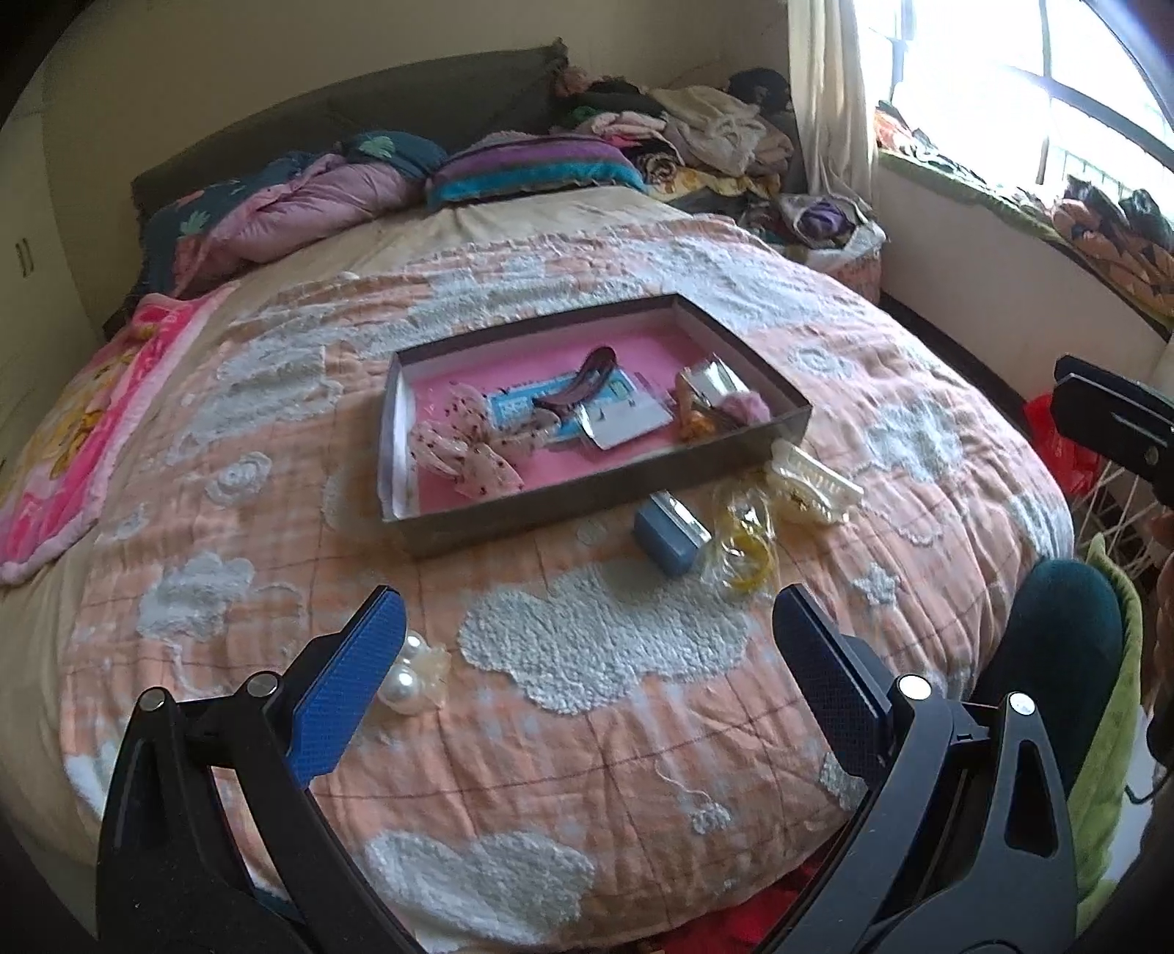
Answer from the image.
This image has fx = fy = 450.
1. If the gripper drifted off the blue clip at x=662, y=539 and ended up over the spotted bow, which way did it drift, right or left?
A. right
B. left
B
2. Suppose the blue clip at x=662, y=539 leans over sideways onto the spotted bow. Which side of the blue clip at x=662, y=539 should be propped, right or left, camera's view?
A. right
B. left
B
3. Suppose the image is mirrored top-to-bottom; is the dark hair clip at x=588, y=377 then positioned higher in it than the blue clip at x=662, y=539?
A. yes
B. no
B
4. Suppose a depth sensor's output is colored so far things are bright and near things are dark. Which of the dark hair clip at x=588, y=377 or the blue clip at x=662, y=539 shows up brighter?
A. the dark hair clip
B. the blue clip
A
